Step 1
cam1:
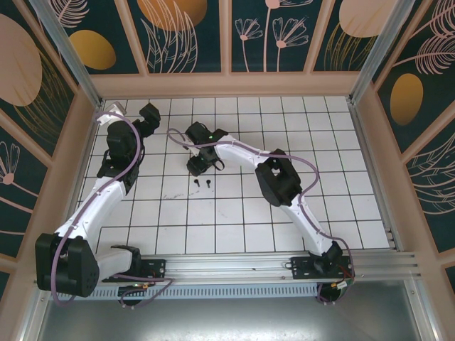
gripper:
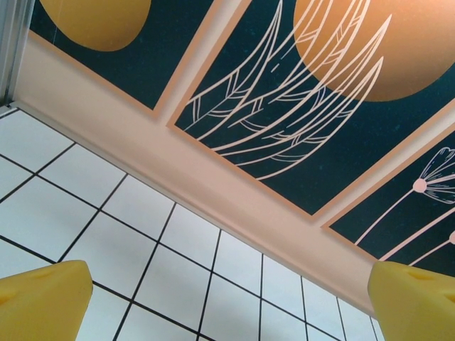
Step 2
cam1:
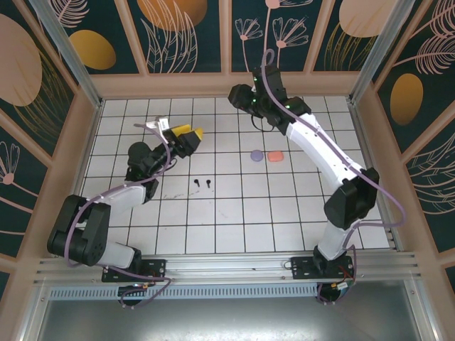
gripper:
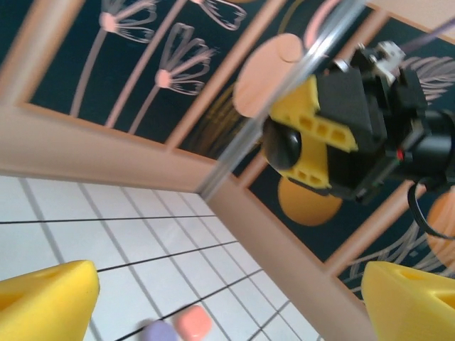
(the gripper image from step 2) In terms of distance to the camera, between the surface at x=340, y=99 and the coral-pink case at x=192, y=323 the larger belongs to the coral-pink case at x=192, y=323.
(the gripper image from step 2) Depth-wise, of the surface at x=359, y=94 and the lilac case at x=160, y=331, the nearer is the surface at x=359, y=94.
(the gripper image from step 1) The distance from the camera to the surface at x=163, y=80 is 44.1 centimeters.
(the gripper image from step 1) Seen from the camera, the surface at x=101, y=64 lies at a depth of 44.2 centimeters.
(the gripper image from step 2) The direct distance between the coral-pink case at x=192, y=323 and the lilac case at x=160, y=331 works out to 6.0 centimeters.
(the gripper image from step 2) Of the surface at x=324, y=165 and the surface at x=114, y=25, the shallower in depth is the surface at x=324, y=165.
